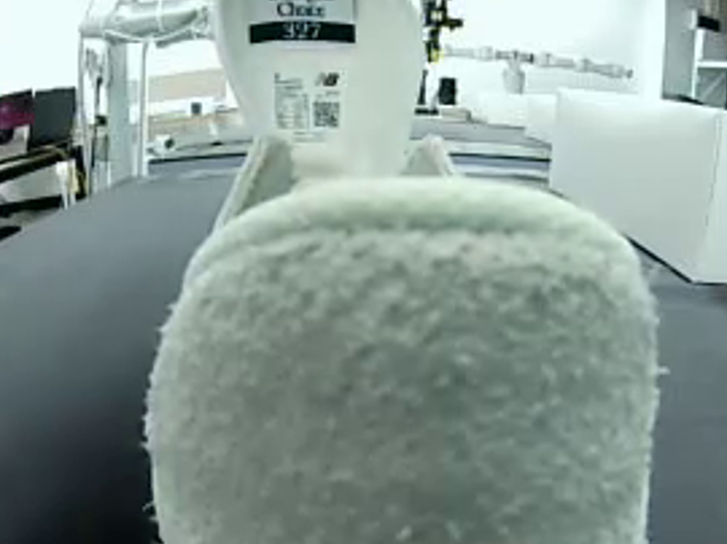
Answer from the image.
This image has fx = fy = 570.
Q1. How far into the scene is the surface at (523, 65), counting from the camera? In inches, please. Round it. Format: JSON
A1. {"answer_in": 148}

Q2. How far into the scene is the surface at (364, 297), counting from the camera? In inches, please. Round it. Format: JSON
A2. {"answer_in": 2}

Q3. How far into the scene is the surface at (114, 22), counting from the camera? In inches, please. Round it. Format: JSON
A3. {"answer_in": 65}

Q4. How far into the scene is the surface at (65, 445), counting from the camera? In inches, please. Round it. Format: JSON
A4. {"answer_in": 8}

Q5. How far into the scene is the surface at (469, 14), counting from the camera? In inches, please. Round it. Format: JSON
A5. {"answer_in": 164}

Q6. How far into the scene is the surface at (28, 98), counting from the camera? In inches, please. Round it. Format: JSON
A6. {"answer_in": 171}

